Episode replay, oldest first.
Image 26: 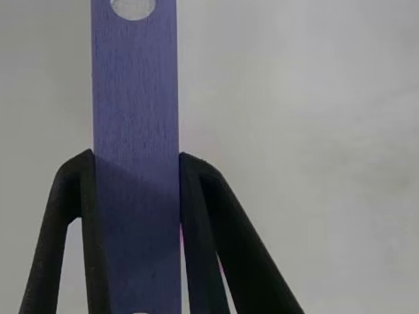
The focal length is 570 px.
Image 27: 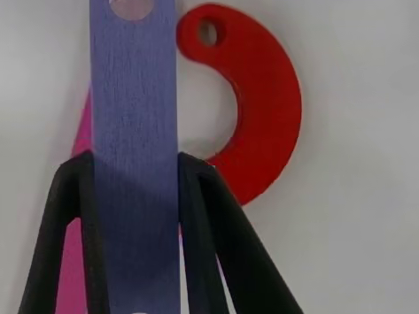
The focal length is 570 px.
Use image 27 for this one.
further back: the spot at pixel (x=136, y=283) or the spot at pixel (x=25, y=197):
spot at pixel (x=25, y=197)
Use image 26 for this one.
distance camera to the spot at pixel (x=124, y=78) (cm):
12
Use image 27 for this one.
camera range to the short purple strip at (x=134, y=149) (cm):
12
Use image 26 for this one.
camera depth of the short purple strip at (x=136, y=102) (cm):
12
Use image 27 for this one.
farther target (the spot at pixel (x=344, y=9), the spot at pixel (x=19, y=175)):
spot at pixel (x=344, y=9)
